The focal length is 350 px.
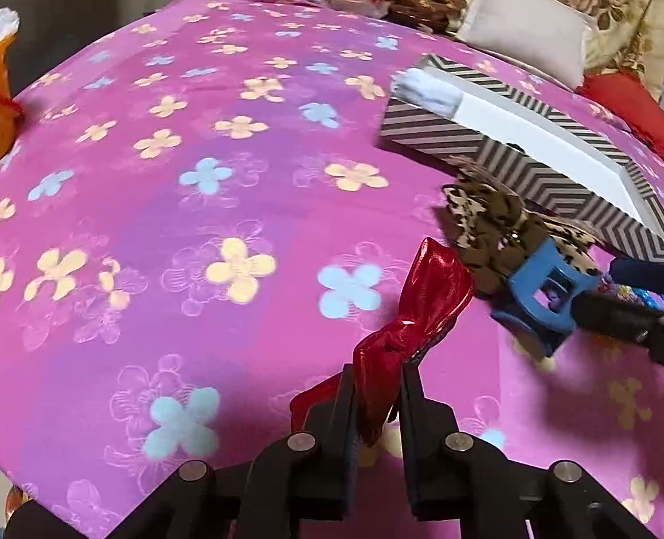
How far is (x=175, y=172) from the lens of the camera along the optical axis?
9.23 inches

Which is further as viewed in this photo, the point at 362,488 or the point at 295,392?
the point at 295,392

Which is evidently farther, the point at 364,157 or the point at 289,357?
the point at 364,157

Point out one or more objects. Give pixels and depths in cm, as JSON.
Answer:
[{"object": "red bow", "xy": [410, 323], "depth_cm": 13.6}, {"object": "striped box", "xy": [525, 168], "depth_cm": 23.8}, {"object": "pink bed", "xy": [164, 197], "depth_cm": 21.9}]

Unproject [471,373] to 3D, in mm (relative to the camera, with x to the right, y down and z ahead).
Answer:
(73, 55, 170)

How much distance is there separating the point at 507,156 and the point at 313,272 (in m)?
0.17

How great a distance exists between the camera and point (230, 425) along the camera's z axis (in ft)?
0.46

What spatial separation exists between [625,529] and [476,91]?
0.48m

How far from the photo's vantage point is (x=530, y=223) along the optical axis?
214mm

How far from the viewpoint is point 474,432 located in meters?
0.15

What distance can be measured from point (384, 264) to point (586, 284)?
5.24 inches

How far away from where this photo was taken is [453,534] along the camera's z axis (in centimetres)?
11.8

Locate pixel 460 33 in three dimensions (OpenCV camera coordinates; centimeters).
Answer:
(32.1, -65.1, 75.6)

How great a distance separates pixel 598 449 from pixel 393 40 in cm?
60.6

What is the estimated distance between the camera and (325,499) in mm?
65

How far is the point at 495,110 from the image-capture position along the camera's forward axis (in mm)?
386

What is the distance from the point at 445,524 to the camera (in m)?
0.12

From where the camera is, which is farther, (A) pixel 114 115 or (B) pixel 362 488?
(A) pixel 114 115
